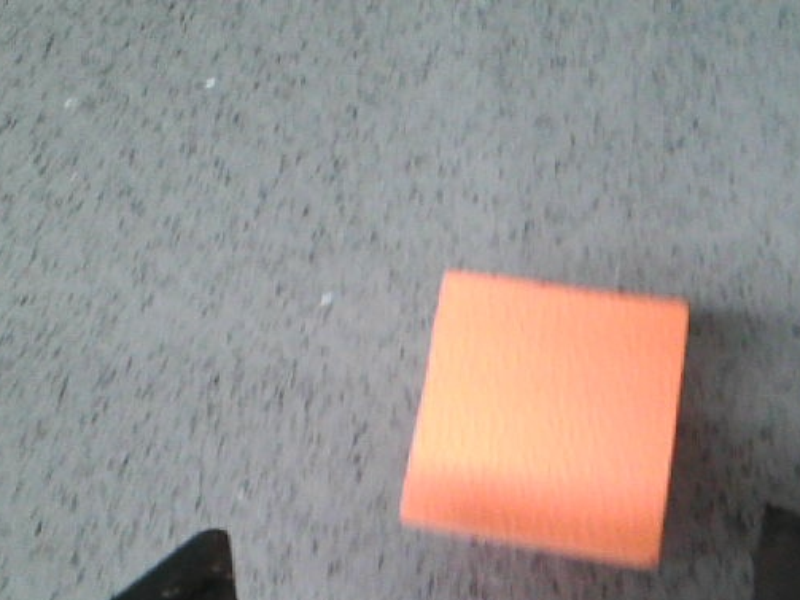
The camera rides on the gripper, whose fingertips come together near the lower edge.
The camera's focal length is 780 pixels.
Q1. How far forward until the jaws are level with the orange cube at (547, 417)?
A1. 7.0 cm

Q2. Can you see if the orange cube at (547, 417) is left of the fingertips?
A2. no

